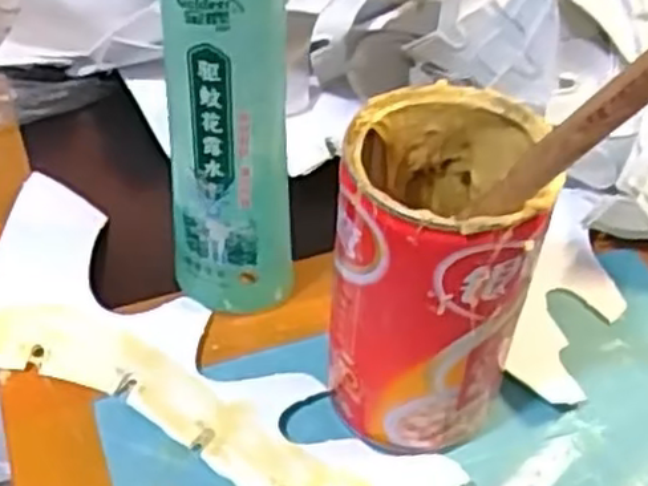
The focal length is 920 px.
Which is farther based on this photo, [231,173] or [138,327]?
[138,327]

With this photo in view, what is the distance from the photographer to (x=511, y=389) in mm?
354

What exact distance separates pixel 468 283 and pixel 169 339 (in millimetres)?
147

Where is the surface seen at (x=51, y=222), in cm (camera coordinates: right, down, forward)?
(-12.0, -0.9, 40.4)

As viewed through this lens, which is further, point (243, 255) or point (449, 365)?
point (243, 255)

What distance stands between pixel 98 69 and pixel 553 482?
29.3 cm

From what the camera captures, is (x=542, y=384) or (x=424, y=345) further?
(x=542, y=384)

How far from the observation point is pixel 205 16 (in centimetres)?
28.3

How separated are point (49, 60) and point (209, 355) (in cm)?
19.7

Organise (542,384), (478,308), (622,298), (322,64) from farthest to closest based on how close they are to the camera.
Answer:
(322,64) → (622,298) → (542,384) → (478,308)

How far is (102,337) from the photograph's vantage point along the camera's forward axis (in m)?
0.359

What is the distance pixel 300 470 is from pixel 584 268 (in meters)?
0.156

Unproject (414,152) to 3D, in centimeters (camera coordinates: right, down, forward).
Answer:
(3.0, -3.0, 30.7)

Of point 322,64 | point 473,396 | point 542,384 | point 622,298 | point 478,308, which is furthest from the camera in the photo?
point 322,64

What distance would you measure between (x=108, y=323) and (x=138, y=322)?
0.012 m

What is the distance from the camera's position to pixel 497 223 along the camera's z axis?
25.2 cm

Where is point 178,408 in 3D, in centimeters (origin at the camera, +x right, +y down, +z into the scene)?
(-5.4, 6.2, 34.4)

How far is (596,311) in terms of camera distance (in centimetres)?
38.5

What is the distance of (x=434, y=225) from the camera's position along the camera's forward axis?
25.2 cm

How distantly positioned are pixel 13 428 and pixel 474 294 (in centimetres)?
18.2

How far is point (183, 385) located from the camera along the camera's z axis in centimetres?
34.9

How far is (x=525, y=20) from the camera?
0.374 meters

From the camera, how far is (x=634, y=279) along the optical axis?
1.313ft
